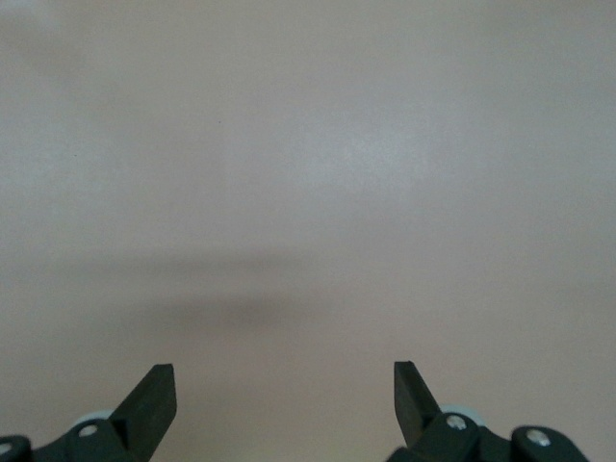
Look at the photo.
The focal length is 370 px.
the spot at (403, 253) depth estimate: 62.6 cm
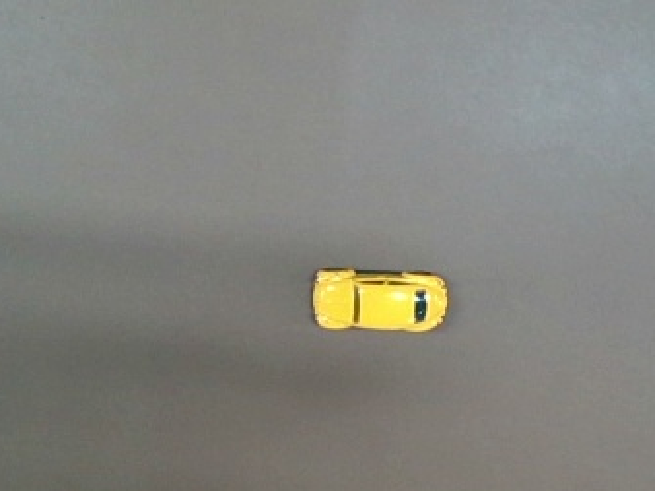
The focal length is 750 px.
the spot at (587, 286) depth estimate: 58.2 cm
